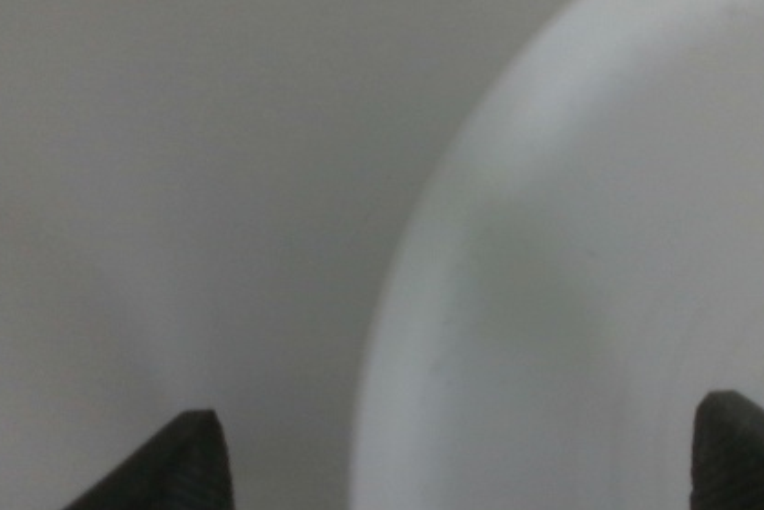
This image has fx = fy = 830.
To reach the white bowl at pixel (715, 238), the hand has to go right.
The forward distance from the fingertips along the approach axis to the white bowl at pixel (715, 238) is 0.05 meters.
